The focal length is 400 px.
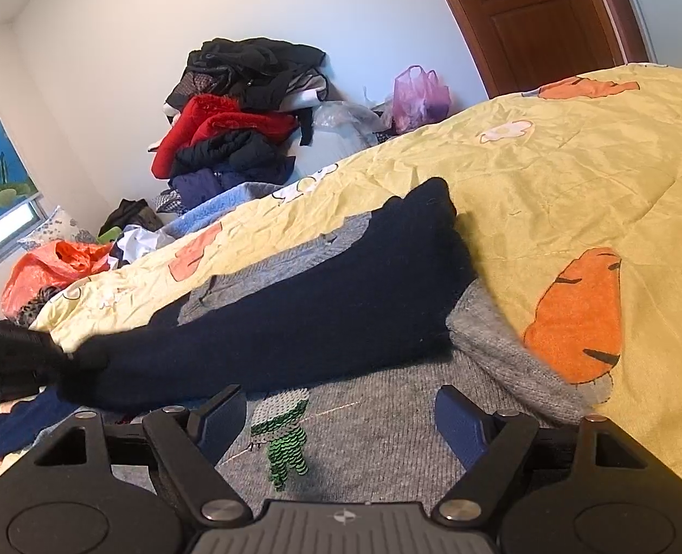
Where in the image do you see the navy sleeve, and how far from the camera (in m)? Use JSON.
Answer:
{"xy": [305, 304], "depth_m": 0.245}

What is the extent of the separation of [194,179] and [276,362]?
155.2 centimetres

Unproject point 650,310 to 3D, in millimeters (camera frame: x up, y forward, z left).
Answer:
(-12, 128, -125)

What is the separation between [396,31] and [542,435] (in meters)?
2.276

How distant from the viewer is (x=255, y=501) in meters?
0.147

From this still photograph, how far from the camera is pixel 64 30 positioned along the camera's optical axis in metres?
1.950

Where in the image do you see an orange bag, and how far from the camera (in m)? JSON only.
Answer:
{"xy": [50, 271], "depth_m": 0.865}

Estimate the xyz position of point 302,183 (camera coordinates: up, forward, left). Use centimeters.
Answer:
(13.7, 58.0, 5.6)

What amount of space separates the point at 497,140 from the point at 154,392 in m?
0.388

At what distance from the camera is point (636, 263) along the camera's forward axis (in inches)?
5.96

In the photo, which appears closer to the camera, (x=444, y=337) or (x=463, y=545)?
(x=463, y=545)

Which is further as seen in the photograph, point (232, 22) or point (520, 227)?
point (232, 22)

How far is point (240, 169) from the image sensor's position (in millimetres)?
1581

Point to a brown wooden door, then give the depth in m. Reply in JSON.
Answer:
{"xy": [527, 6], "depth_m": 1.643}

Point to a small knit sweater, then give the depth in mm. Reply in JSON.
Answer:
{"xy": [375, 439], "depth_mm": 149}

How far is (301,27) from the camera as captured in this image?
192.4cm

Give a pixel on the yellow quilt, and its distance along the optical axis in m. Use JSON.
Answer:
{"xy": [619, 163], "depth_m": 0.232}

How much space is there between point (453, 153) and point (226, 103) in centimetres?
149.2

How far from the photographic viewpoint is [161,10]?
1899 mm

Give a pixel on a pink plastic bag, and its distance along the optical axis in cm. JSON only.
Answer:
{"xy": [422, 95], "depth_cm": 175.3}

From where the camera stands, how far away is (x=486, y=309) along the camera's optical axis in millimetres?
173

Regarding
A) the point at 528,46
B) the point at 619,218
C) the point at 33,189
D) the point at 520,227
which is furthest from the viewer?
the point at 33,189

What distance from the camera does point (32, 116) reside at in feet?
6.872
